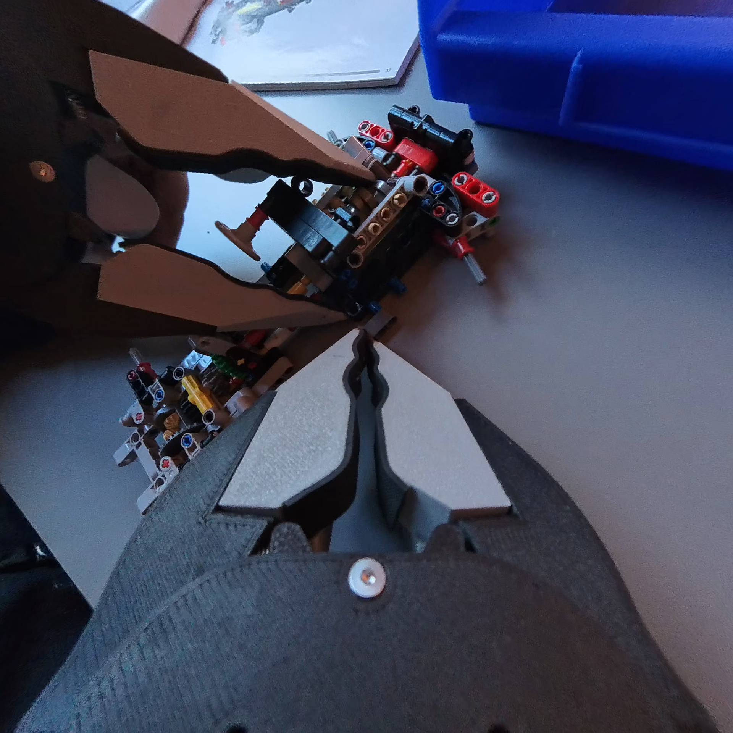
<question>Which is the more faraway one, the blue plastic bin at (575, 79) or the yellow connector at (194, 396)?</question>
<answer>the yellow connector</answer>
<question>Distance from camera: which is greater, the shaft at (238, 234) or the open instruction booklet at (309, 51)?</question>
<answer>the open instruction booklet</answer>
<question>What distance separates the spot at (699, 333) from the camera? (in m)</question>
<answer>around 0.113 m</answer>
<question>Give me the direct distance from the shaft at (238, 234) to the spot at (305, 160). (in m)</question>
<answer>around 0.044 m</answer>
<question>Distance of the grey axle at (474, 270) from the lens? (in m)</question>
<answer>around 0.138 m</answer>
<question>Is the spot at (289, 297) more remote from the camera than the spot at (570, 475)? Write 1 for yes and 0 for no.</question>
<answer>1</answer>
